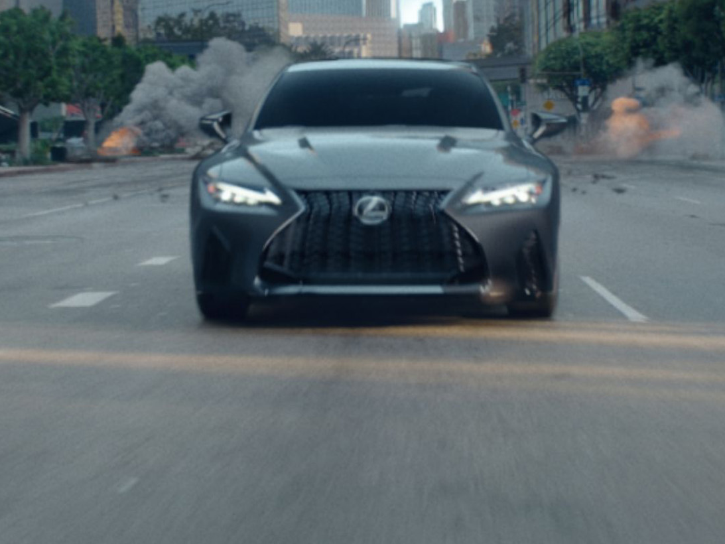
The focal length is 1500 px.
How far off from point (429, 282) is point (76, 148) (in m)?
71.2

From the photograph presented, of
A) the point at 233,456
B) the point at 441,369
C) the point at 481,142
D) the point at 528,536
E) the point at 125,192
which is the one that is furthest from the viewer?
the point at 125,192

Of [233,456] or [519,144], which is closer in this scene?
[233,456]

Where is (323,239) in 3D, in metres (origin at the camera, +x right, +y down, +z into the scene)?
(-0.21, -0.17, 7.89)

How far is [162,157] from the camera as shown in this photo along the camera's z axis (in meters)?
78.8

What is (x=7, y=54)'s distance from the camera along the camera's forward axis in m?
58.1

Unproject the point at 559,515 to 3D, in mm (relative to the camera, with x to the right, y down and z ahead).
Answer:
(604, 747, 4582)

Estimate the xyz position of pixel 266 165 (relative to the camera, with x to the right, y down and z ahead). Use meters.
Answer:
(-0.52, -0.58, 8.20)

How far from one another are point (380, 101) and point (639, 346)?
9.15ft

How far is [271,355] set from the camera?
25.1 feet

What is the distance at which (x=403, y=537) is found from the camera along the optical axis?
14.3 feet

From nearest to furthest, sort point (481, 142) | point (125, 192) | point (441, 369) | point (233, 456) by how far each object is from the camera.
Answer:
point (233, 456) → point (441, 369) → point (481, 142) → point (125, 192)

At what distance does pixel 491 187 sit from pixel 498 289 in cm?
55

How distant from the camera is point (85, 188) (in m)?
33.0

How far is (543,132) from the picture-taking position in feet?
34.1

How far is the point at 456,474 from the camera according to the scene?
511 centimetres

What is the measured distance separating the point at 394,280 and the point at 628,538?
12.1 ft

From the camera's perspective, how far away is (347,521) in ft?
14.9

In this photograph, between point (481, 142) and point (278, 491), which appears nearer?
point (278, 491)

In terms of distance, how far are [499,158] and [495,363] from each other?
149cm

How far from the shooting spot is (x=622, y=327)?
28.7ft

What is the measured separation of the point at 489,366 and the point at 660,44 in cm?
5830

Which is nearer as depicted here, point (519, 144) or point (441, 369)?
point (441, 369)
